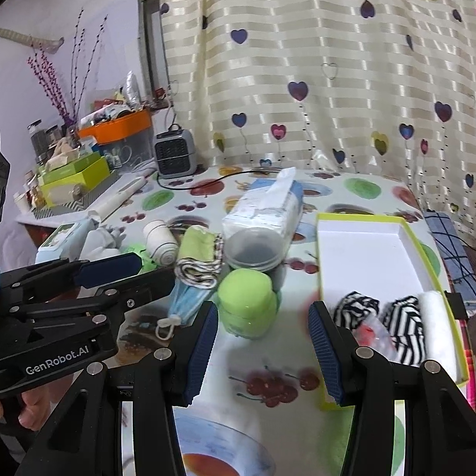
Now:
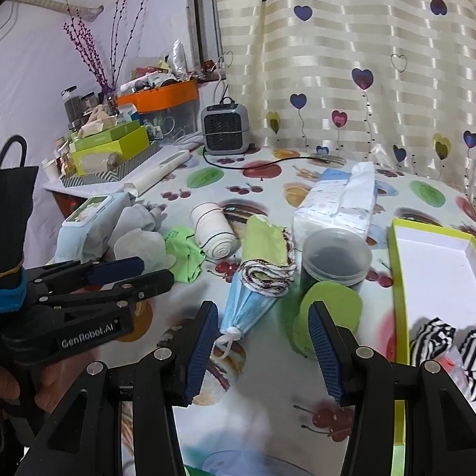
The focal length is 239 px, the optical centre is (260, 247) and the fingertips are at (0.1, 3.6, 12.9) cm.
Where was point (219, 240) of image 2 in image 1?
[164, 249]
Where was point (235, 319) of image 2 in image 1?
[175, 308]
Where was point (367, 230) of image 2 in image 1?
[286, 226]
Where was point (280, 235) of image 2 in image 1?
[212, 240]
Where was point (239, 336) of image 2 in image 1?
[179, 322]
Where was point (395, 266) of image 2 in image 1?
[318, 254]
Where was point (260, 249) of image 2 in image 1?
[191, 250]
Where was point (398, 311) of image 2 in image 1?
[320, 291]
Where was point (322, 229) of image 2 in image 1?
[243, 230]
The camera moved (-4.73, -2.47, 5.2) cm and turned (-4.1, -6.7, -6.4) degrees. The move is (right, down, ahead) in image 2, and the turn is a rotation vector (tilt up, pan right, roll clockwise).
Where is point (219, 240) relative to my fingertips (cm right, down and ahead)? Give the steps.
Match in image 1: (164, 249)
Lens distortion: too large to triangulate
Estimated depth ≈ 27.8 cm
Right of the camera = (x - centre x) · depth / focal length = (219 - 260) · 27.8 / 239 = -4.8 cm
Down from the camera = (y - centre y) · depth / focal length = (240 - 247) · 27.8 / 239 = -0.8 cm
Offset = (right, down, depth) - fingertips = (-4.8, -0.8, 27.8) - (0.1, 3.6, 12.9) = (-4.9, -4.4, 14.9) cm
Between the fingers? no
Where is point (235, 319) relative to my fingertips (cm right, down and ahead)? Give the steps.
Match in image 1: (175, 308)
Lens distortion: small
With the camera's turn undone = (175, 308) rotated by (4.1, 6.7, 6.4) degrees = (201, 281)
Shift in y = 281 - 319 = -38 px
Pixels from centre = 281 - 247 = 34 px
Depth = (focal length · move down - pixels from centre · move ahead) / shift = (239 · (-2.47) - 34 · 5.2) / (-38) = (-590.33 - 176.8) / (-38) = -767.13 / (-38) = 20.2 cm
Right of the camera ≈ -2.3 cm
Down from the camera ≈ 6.3 cm
Offset = (right, down, depth) - fingertips = (-2.3, 6.3, 20.2) - (0.1, 3.6, 12.9) = (-2.4, 2.7, 7.3) cm
Between the fingers? no
